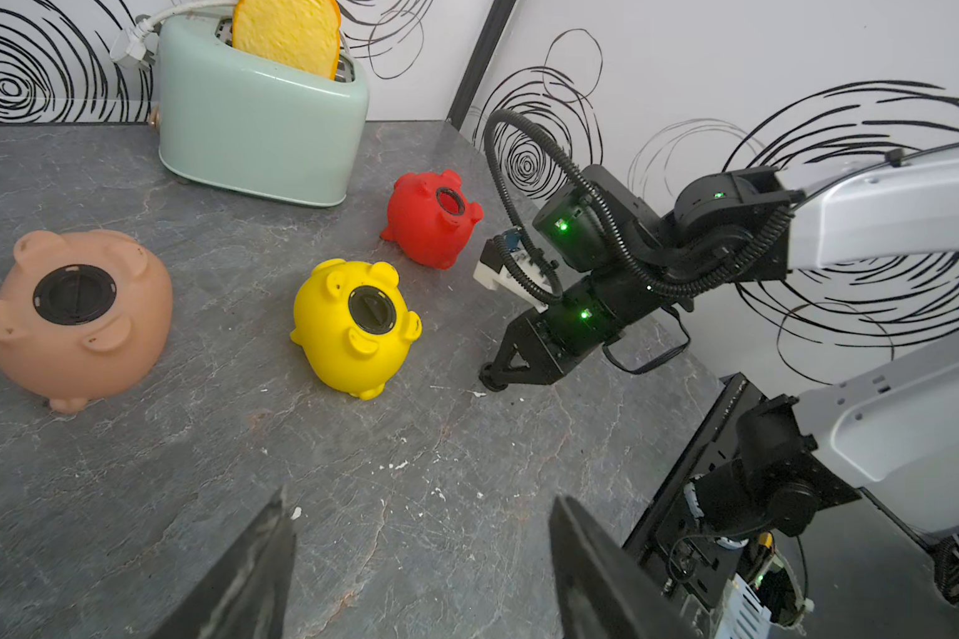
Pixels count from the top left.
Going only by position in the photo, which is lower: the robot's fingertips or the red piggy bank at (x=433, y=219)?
The robot's fingertips.
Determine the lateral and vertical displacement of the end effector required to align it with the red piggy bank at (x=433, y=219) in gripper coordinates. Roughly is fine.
2 centimeters to the right and 9 centimeters down.
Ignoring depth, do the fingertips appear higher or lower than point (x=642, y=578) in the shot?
Higher.
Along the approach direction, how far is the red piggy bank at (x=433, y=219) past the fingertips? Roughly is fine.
Roughly 42 centimeters.
